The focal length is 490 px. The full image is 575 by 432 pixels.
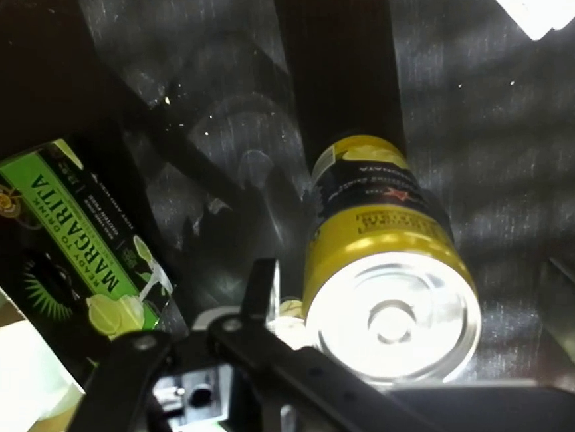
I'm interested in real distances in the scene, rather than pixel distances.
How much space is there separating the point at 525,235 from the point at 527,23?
0.12 m

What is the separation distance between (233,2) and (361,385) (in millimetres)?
225

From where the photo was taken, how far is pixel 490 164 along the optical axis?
280 millimetres

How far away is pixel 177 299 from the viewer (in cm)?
33.1

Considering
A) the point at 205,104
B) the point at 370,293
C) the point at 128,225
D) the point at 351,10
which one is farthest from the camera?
the point at 128,225

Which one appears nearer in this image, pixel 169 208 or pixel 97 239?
pixel 97 239

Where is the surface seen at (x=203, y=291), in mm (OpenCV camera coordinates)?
(-55, 50, 327)

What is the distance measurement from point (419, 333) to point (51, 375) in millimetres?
161

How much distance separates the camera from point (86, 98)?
0.28 meters

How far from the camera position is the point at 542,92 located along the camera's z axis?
0.26m

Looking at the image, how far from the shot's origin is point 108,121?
0.942 ft

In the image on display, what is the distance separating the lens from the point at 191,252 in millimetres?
317

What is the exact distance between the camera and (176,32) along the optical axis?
0.27m

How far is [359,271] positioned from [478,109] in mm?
166

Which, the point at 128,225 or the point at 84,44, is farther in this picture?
the point at 128,225

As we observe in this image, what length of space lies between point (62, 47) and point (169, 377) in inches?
9.01

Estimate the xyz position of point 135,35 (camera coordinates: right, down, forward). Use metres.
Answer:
(-0.081, -0.096, 0.268)

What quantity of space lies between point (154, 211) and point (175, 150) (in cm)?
4.2

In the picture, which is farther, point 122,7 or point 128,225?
point 128,225

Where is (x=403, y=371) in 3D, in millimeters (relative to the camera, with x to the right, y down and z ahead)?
(39, 51, 159)

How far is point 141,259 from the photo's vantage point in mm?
296

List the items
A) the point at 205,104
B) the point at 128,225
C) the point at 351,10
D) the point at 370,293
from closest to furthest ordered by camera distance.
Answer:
1. the point at 370,293
2. the point at 351,10
3. the point at 205,104
4. the point at 128,225

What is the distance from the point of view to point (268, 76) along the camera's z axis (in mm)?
270
